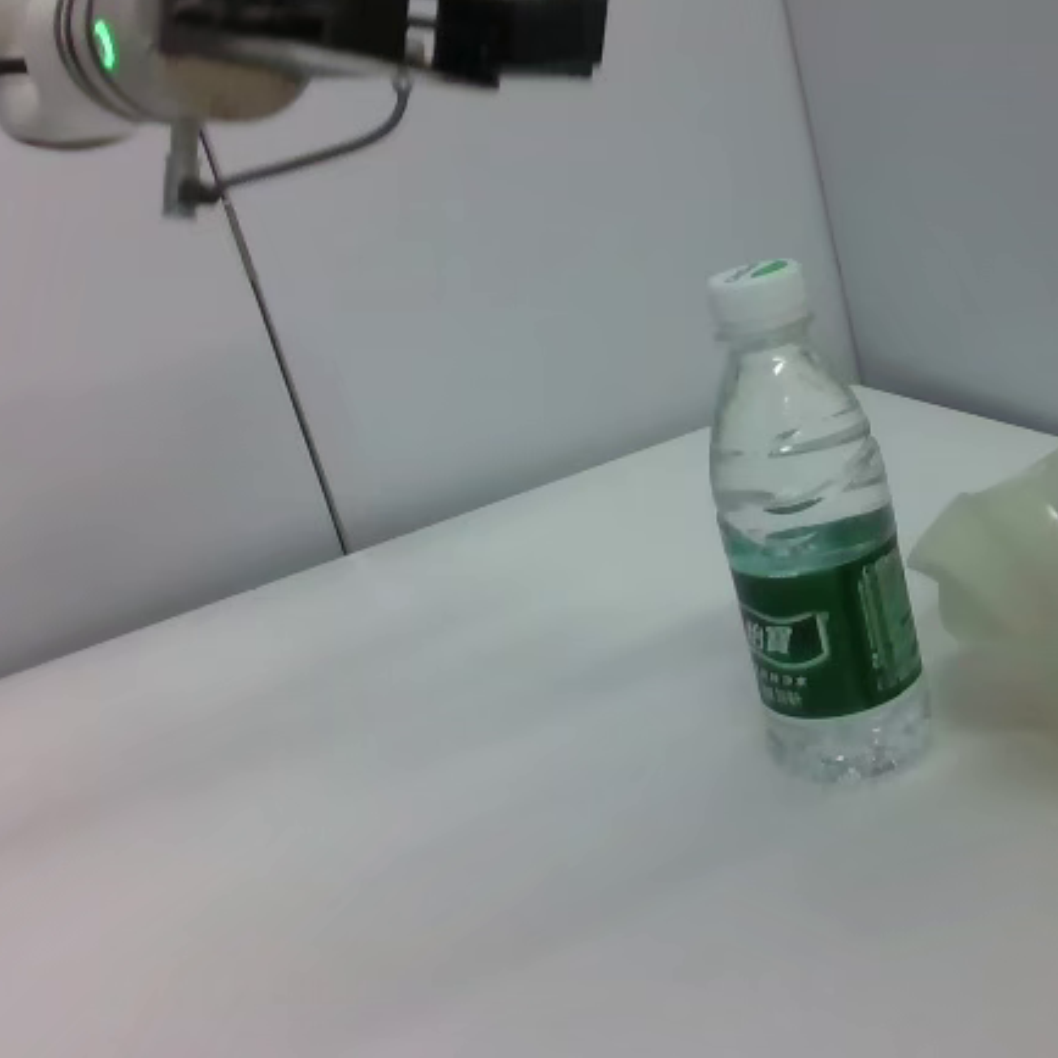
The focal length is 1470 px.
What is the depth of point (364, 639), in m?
0.747
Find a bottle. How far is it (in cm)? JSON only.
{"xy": [803, 496], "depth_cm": 47.5}
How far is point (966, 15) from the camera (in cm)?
77.2
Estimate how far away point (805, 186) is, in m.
0.993
